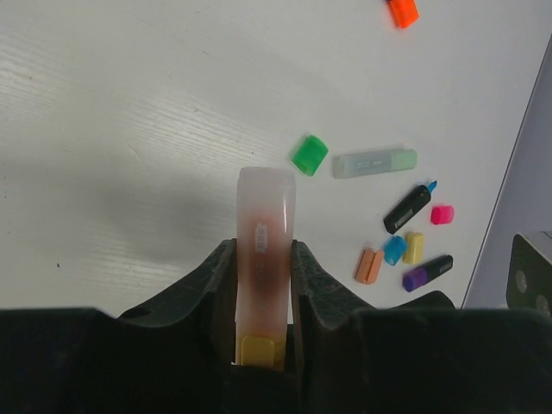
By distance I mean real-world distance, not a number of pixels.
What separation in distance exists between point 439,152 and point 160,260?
37.6 centimetres

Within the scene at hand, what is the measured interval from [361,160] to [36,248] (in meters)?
0.293

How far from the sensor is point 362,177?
37.6 cm

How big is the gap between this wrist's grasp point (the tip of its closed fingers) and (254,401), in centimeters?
6.9

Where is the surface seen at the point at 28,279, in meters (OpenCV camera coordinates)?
(-0.167, 0.045, 0.222)

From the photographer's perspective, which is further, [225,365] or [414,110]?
[414,110]

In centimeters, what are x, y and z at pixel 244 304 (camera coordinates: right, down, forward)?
(-1.5, 4.0, 14.6)

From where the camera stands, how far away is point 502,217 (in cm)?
61.2

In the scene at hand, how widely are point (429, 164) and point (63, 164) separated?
1.328ft

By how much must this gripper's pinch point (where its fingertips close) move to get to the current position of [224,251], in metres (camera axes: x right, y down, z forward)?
(-0.015, -0.001, -0.021)

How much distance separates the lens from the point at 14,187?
20.8 cm

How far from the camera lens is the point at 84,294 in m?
0.243

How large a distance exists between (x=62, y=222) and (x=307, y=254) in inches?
7.33

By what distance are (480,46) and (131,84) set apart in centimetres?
45.4

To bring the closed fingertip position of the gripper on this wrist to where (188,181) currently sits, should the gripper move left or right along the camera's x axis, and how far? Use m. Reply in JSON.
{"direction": "left", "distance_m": 0.066}

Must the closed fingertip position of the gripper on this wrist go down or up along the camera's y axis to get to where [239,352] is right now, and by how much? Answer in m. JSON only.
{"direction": "down", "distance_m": 0.047}

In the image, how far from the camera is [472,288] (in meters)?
0.624

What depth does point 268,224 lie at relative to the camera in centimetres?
13.6

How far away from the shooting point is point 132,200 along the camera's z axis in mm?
248

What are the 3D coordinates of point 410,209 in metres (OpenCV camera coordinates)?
(0.164, -0.003, 0.416)

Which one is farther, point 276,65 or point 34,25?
point 276,65

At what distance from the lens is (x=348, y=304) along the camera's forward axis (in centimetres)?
8.0

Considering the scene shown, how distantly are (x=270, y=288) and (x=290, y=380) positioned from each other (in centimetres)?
4.2

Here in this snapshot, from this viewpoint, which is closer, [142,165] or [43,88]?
[43,88]

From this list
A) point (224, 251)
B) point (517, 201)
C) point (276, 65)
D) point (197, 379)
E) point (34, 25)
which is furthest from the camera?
point (517, 201)

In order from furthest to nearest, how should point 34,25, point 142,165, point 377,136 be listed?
1. point 377,136
2. point 142,165
3. point 34,25

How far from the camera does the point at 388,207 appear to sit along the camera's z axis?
16.21 inches
